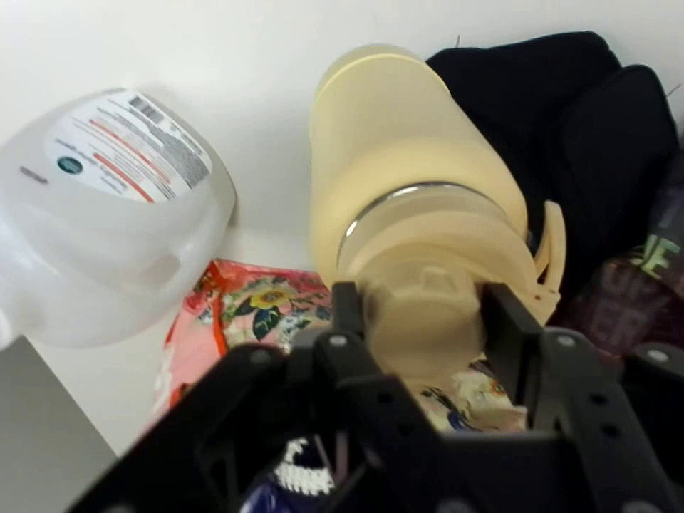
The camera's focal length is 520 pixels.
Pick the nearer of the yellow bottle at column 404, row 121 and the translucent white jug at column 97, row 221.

yellow bottle

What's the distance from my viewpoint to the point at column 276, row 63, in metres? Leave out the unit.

0.476

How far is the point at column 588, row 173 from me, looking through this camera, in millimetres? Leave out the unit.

410

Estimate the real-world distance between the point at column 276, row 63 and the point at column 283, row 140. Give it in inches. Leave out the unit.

2.9

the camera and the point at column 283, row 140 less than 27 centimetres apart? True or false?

false

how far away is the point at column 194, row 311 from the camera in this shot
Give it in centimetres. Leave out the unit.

59.4

